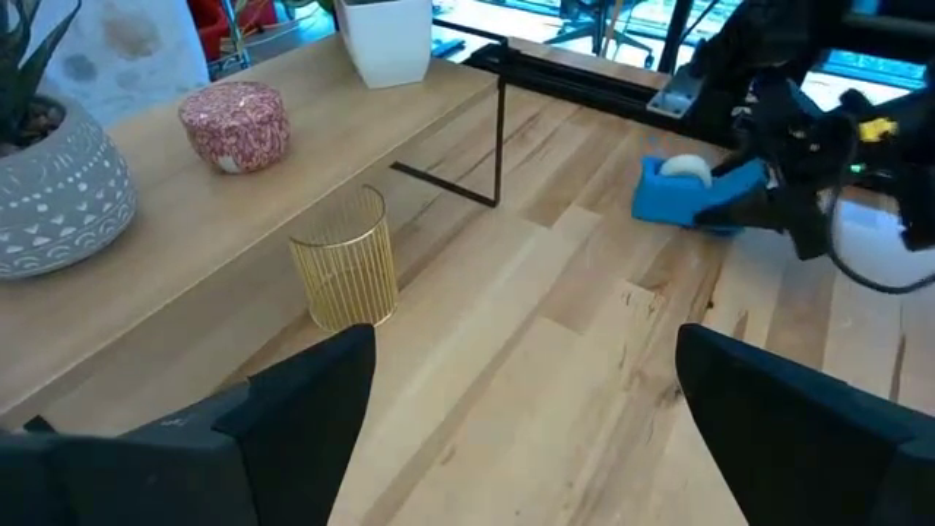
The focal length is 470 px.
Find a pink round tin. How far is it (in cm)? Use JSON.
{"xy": [234, 124], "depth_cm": 28.7}
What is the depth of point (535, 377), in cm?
38.0
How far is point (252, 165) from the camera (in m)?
0.308
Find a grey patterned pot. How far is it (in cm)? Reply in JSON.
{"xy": [43, 184], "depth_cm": 21.2}
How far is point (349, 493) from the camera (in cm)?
31.4
